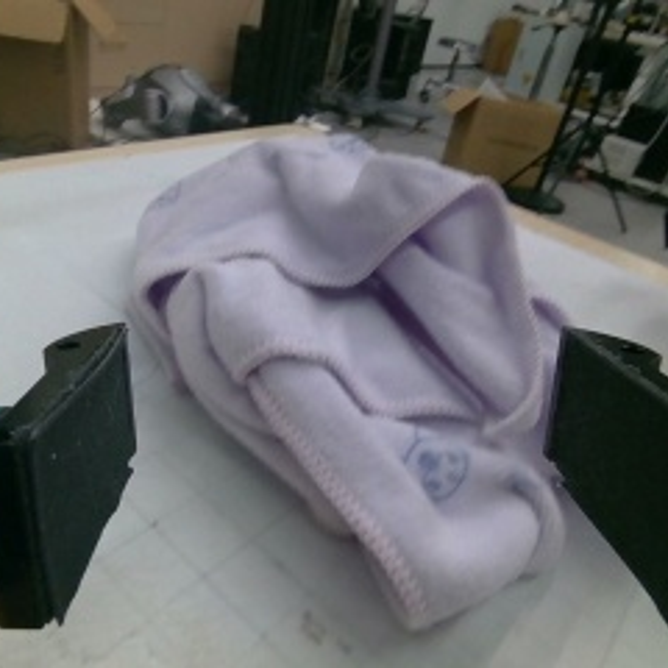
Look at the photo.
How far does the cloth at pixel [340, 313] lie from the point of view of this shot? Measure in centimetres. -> 22
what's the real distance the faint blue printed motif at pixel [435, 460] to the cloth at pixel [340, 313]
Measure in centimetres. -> 7
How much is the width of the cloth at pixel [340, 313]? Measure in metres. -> 0.12
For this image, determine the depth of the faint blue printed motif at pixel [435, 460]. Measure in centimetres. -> 18
